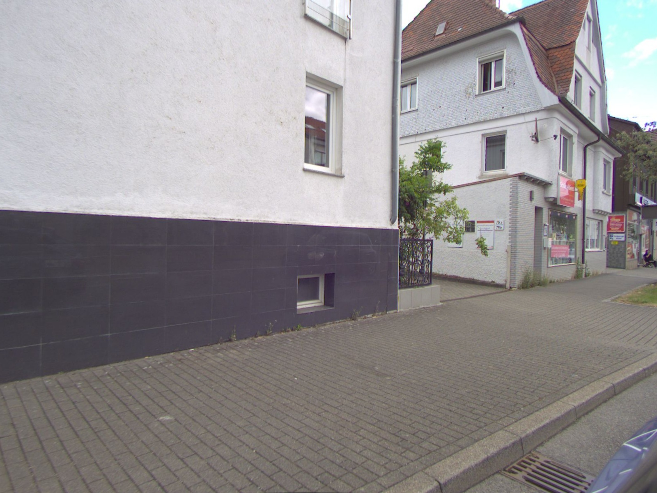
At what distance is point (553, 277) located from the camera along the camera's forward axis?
1526cm

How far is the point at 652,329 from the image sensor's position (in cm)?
756

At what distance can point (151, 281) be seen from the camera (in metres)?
4.42

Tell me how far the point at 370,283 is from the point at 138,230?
418 centimetres

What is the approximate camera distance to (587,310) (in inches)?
363

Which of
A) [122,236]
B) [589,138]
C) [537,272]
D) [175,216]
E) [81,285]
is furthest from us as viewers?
[589,138]

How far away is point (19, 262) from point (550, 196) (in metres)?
15.5

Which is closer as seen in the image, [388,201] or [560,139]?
[388,201]

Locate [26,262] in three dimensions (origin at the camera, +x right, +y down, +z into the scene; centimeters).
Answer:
(-276, 14, 359)

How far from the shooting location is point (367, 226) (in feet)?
23.6

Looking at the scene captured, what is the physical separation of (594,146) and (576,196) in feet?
15.7

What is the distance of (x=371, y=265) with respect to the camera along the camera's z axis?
7.32 m

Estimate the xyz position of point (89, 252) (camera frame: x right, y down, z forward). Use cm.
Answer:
(-239, 6, 396)

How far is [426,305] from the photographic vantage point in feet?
28.7

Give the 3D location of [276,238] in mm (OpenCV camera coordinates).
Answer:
(-732, -112, 5699)

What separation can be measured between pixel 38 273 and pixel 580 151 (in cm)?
1842

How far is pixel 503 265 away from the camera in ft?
43.2

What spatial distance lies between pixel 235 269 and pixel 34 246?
2.20 m

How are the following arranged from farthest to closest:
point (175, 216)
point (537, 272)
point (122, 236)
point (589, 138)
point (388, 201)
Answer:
point (589, 138) → point (537, 272) → point (388, 201) → point (175, 216) → point (122, 236)

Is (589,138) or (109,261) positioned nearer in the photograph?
(109,261)

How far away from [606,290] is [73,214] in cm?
1463

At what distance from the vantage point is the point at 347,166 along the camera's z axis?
6.82 meters

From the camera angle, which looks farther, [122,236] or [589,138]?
[589,138]
